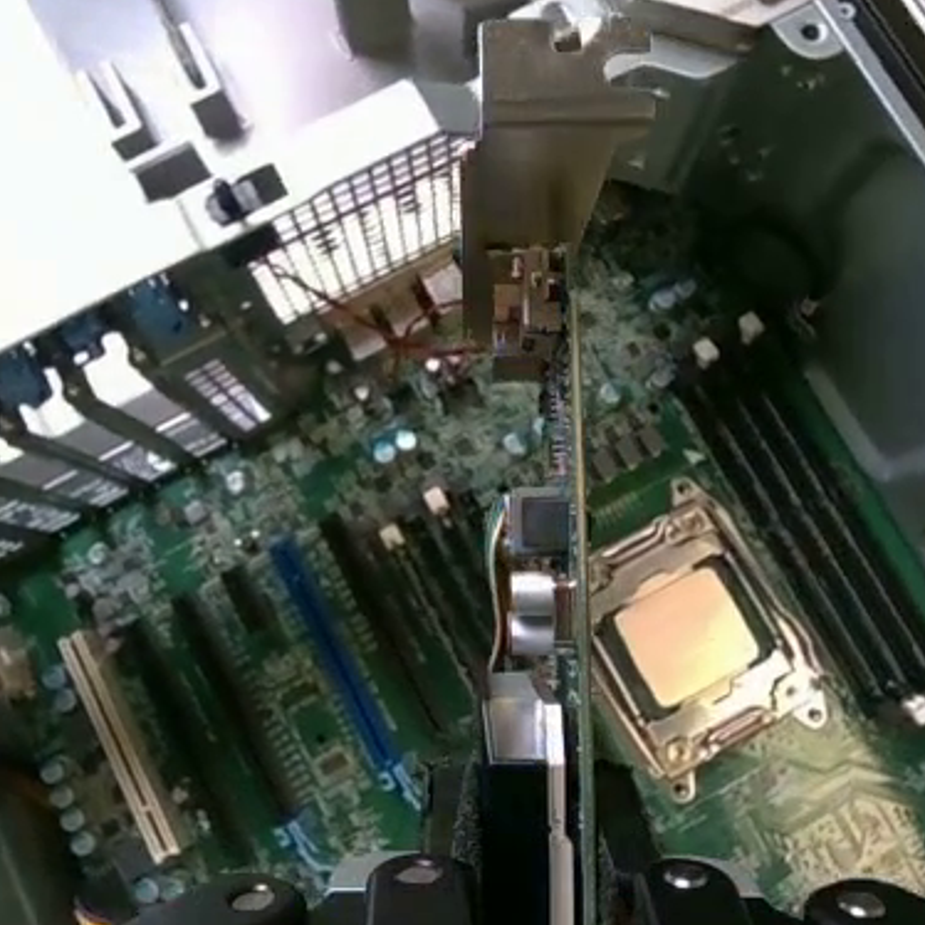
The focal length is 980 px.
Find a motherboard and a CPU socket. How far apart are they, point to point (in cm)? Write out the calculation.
Motherboard: pixel (251, 651), depth ≈ 36.3 cm
CPU socket: pixel (703, 654), depth ≈ 35.2 cm
Gap across the image ≈ 16.6 cm
Depth gap = 36.3 - 35.2 = 1.1 cm
Distance = √(gap across the image² + depth gap²) = √(16.6² + 1.1²) = 16.6 cm
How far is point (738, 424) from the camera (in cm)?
37.3
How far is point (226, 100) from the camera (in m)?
0.404
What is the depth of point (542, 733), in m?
0.123
